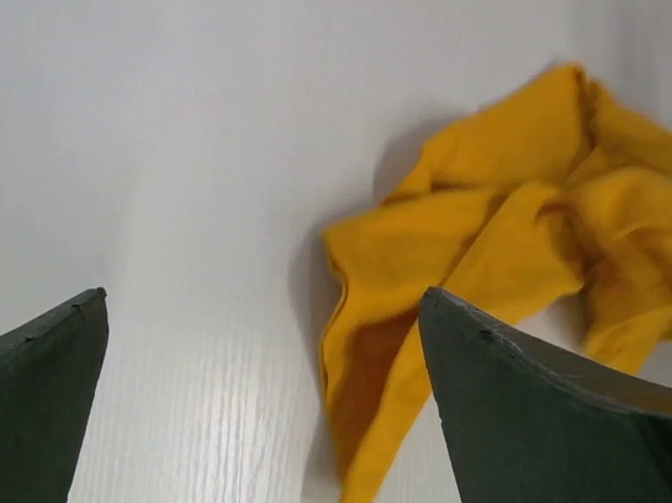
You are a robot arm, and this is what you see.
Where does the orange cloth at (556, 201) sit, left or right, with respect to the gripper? right
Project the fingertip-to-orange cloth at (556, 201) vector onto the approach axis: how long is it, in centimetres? 16.5 centimetres
